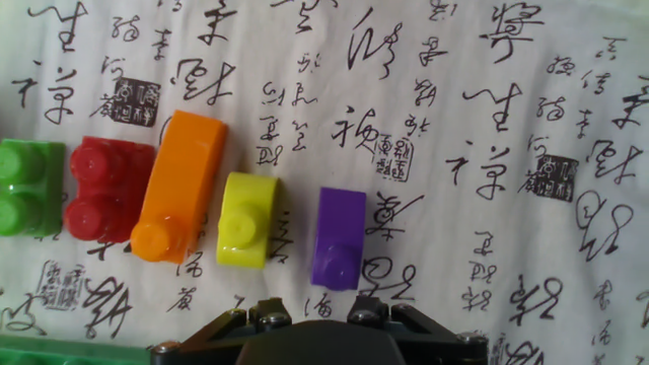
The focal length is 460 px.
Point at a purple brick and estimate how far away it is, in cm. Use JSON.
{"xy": [341, 211], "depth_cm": 29.7}
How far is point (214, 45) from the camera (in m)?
0.314
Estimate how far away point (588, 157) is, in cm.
32.9
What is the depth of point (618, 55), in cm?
32.7
